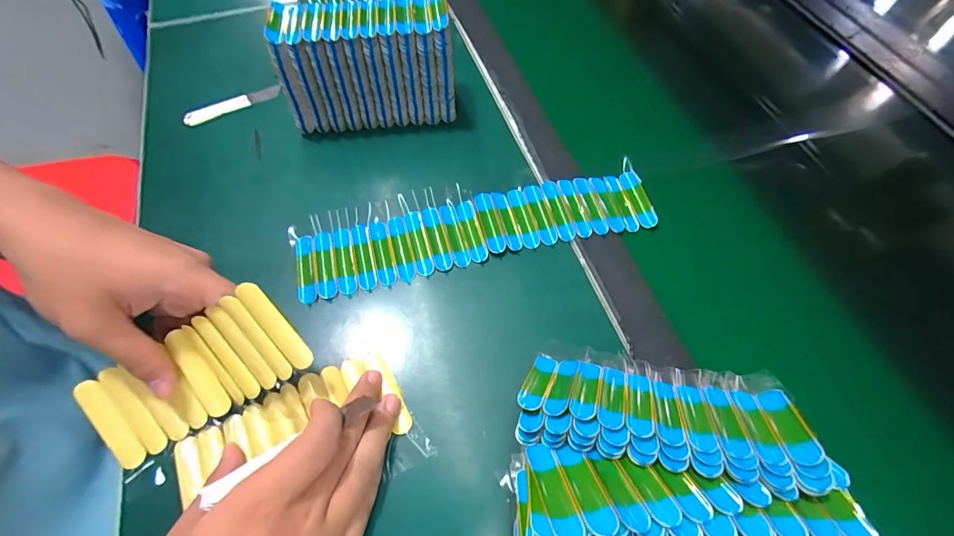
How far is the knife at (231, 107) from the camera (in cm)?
43.5
